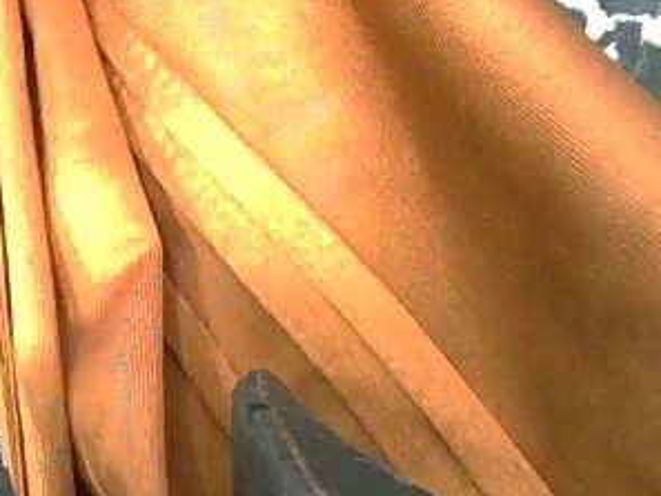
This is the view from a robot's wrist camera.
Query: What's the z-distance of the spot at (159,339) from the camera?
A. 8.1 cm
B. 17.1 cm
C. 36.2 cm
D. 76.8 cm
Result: B. 17.1 cm
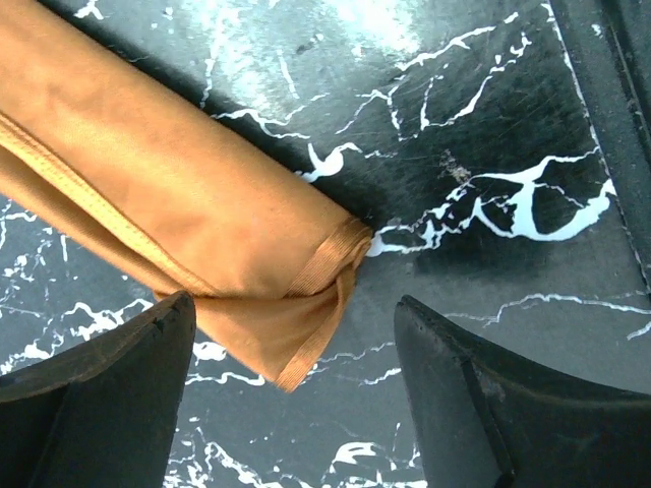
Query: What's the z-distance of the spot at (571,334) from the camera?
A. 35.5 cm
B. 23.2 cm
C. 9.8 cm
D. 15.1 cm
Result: D. 15.1 cm
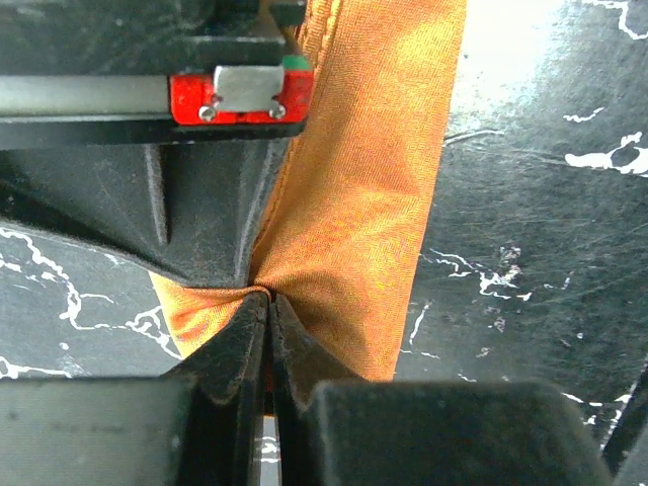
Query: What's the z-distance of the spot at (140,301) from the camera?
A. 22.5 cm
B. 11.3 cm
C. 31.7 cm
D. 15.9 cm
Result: D. 15.9 cm
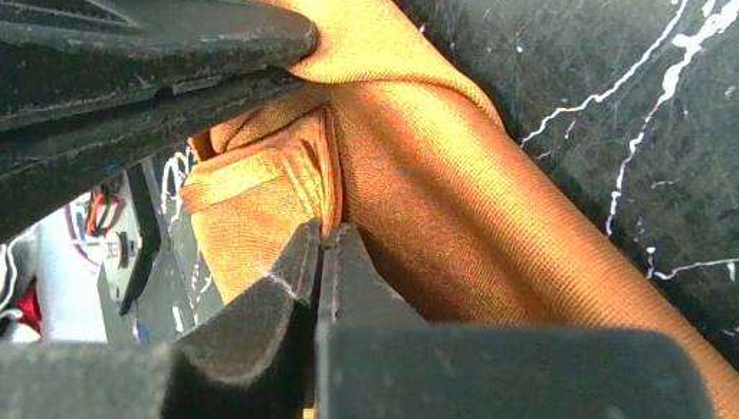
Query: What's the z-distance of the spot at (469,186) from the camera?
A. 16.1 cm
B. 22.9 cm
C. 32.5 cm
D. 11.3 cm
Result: D. 11.3 cm
